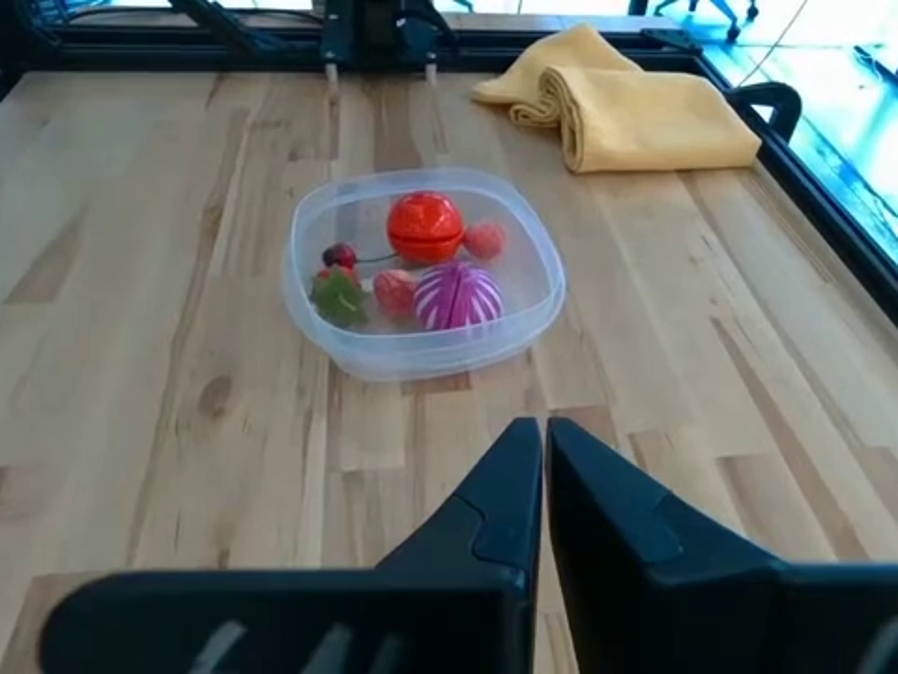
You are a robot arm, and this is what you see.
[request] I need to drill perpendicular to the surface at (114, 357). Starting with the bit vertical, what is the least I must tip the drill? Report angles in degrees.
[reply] 0
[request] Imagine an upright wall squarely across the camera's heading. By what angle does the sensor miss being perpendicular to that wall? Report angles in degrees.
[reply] 43
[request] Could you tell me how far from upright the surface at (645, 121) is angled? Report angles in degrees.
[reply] 81
